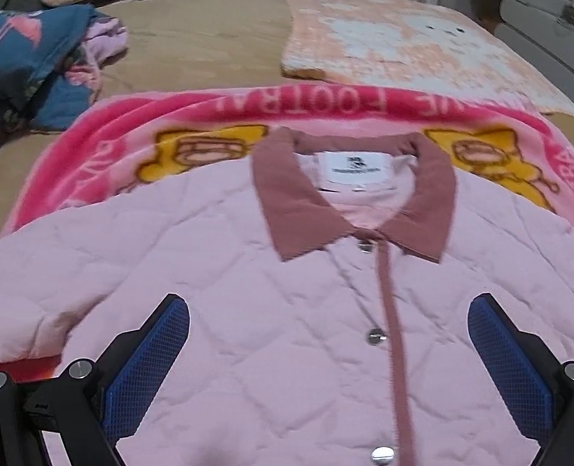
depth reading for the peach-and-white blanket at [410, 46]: 76.5 centimetres
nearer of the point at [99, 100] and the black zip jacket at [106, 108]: can't see any black zip jacket
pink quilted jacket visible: yes
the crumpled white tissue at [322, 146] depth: not in this picture
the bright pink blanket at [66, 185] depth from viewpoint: 41.4 centimetres
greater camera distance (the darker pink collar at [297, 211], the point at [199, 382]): the darker pink collar at [297, 211]
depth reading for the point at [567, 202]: 37.9 centimetres
